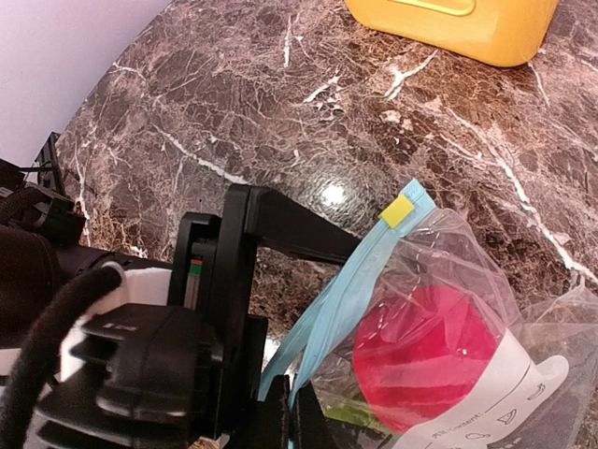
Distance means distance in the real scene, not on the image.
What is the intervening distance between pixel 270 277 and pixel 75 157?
15.99 inches

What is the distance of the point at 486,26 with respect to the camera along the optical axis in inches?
6.40

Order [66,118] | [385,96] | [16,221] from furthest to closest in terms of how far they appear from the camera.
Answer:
[66,118]
[385,96]
[16,221]

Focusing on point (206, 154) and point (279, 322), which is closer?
point (279, 322)

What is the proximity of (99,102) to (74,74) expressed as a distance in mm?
118

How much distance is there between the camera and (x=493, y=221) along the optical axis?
0.184 metres

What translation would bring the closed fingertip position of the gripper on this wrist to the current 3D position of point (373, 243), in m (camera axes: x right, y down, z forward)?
(0.032, -0.045, 0.028)

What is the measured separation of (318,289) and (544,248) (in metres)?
0.161

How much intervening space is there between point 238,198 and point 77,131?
0.524m

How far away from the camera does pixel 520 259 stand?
0.170m

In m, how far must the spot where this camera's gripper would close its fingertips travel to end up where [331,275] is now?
0.131

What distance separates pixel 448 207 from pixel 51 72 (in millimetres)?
651

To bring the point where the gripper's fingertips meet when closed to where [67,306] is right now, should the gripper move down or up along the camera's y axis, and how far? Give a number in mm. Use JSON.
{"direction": "up", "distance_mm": 37}

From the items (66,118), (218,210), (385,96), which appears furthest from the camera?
(66,118)

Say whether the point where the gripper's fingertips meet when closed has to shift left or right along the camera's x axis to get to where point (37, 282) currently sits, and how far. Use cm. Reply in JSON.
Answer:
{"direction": "left", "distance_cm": 10.4}

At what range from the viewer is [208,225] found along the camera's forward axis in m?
0.119

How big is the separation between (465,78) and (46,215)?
319 mm

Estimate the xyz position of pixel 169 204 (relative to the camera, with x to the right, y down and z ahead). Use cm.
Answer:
(-11.9, -2.1, 30.1)

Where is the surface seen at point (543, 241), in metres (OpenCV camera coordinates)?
(0.167, 0.011, 0.166)

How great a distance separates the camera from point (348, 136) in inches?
9.55

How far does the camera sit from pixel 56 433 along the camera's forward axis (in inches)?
1.26

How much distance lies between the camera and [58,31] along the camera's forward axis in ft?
1.266

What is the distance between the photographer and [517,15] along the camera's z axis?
139 mm

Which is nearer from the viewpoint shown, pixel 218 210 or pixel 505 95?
pixel 505 95

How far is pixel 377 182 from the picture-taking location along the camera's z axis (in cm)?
22.4

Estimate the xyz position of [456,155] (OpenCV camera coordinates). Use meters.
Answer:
(0.119, -0.050, 0.205)

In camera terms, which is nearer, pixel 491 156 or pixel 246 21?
pixel 491 156
